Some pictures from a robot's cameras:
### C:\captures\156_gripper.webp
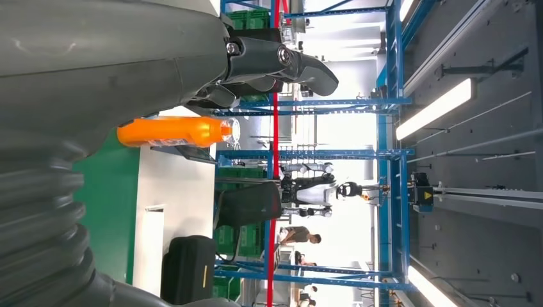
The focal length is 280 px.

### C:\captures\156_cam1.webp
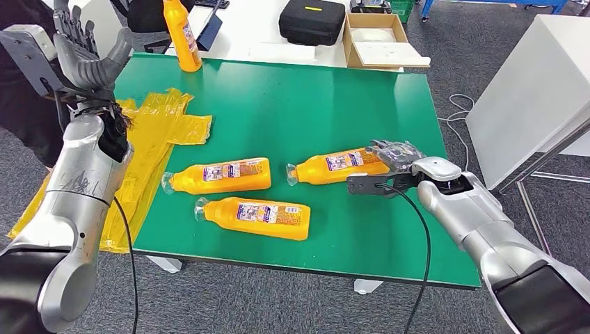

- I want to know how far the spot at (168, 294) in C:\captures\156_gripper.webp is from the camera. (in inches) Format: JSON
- {"value_in": 38.9}
